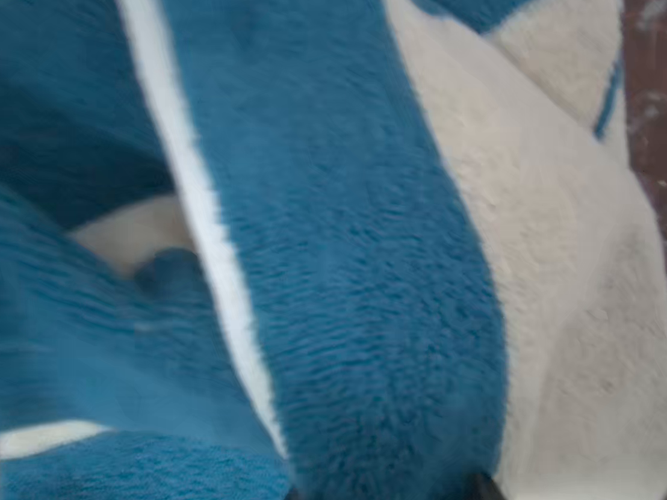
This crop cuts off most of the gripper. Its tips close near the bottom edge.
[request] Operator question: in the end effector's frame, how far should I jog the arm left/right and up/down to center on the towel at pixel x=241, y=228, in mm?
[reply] You'd move 26 mm left and 58 mm up.
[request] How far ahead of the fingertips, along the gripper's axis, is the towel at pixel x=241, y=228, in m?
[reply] 0.008 m from the fingertips.
